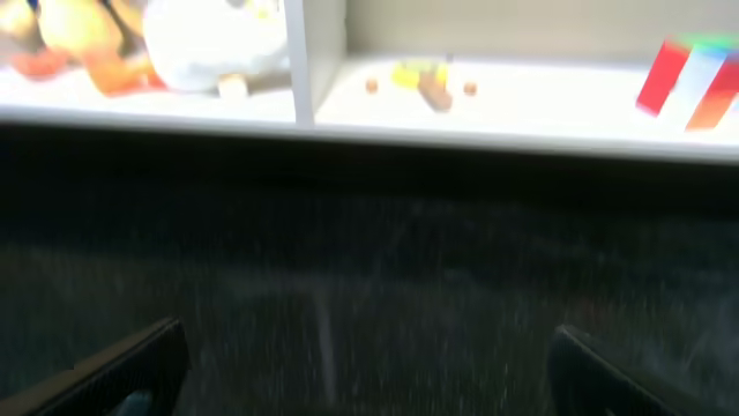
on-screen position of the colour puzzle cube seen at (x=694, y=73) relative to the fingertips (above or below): Above.
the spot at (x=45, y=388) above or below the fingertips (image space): Below.
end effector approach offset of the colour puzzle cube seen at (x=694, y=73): 20 centimeters.
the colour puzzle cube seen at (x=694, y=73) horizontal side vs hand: Right.
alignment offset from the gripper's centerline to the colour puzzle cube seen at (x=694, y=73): Right: 21 centimeters, up: 4 centimeters.
